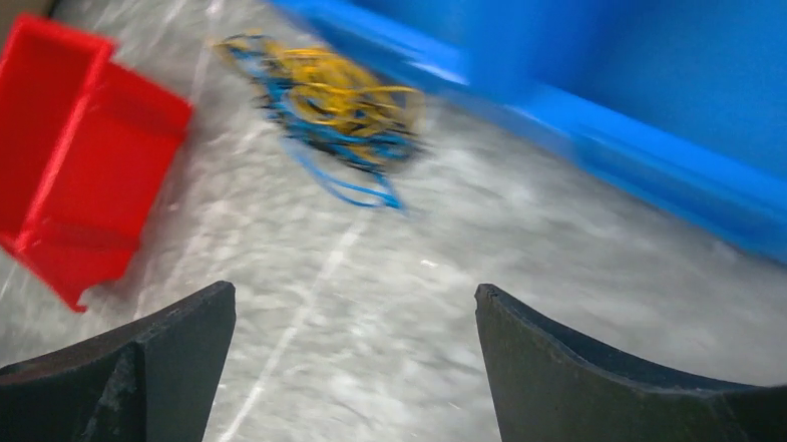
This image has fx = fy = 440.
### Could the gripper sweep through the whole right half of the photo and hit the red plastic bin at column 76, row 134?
No

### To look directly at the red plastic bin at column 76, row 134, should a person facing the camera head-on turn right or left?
Right

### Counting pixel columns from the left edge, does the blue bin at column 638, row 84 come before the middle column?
No

